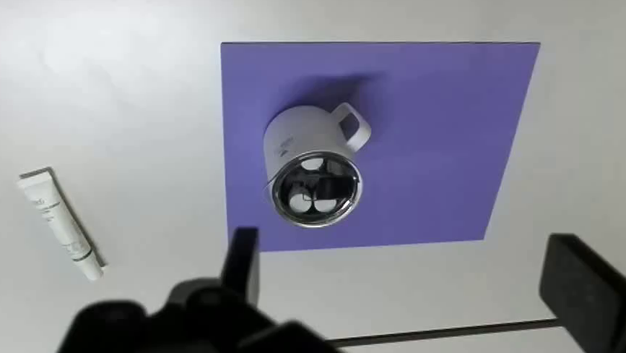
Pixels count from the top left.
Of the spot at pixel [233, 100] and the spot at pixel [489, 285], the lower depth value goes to the spot at pixel [233, 100].
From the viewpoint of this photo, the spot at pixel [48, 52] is 47.9 cm away.
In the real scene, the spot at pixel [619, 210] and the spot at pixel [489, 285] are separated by 19.4 cm, point to point.
